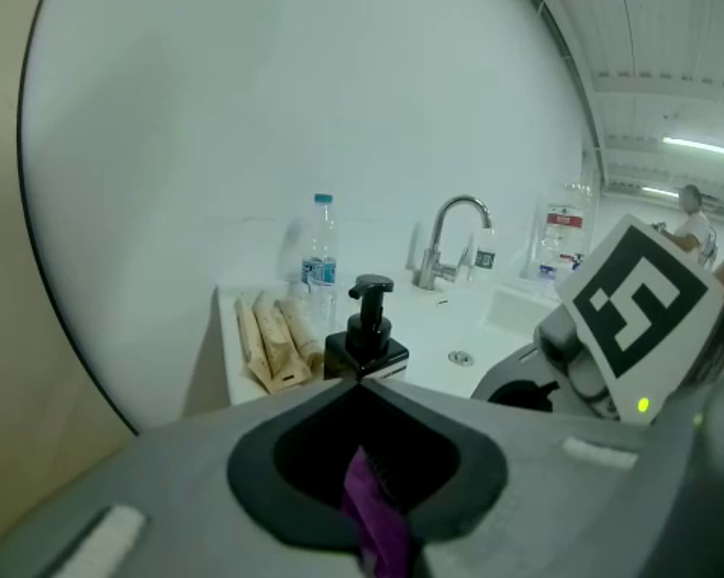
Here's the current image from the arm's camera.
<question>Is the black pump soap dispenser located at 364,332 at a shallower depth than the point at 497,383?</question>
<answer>No.</answer>
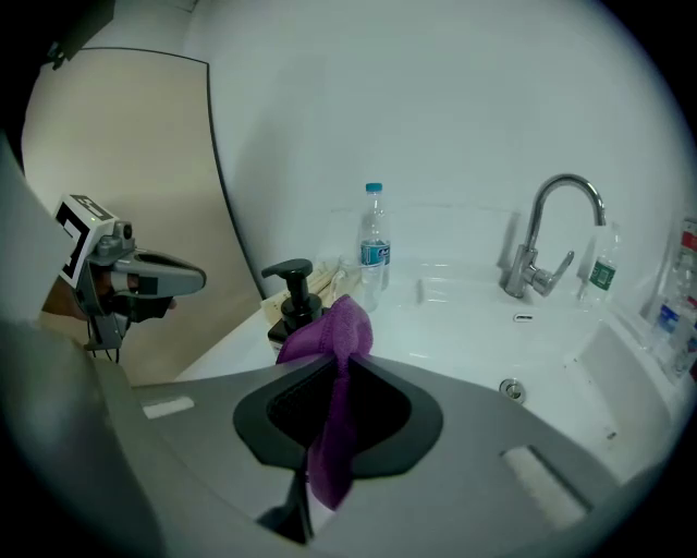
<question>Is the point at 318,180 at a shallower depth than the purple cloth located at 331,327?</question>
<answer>No.</answer>
